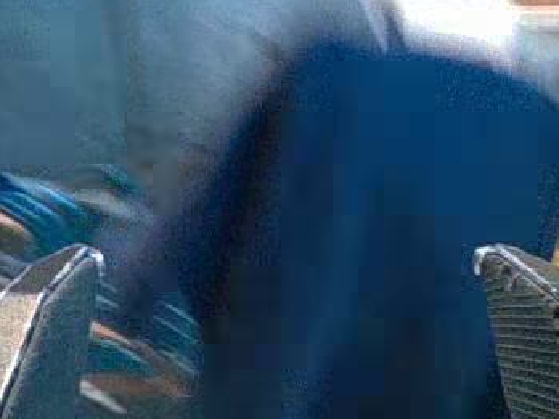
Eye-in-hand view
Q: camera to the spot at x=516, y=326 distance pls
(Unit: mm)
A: The camera sees the spot at x=516, y=326 at a depth of 102 mm.
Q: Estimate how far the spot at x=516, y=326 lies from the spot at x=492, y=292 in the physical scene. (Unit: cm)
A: The segment joining the spot at x=492, y=292 and the spot at x=516, y=326 has a length of 1.2 cm.
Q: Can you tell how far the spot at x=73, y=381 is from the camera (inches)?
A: From where the picture was taken, the spot at x=73, y=381 is about 3.7 in away.
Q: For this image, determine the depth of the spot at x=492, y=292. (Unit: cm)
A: In this image, the depth of the spot at x=492, y=292 is roughly 11.3 cm.
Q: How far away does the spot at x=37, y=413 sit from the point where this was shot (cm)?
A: Relative to the camera, the spot at x=37, y=413 sits at a depth of 7.9 cm.
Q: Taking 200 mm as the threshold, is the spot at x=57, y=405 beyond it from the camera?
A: No
